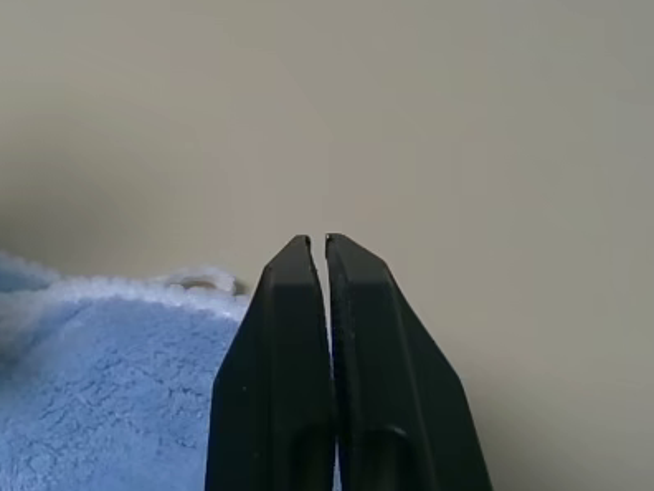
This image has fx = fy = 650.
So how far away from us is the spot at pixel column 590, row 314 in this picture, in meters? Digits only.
0.231
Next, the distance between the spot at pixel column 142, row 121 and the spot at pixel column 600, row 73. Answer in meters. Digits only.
0.196
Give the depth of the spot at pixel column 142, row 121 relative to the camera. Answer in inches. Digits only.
10.6
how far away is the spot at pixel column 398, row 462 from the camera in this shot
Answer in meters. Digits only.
0.082
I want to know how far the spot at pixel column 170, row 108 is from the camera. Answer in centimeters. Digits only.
27.3
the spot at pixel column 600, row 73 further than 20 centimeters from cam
Yes
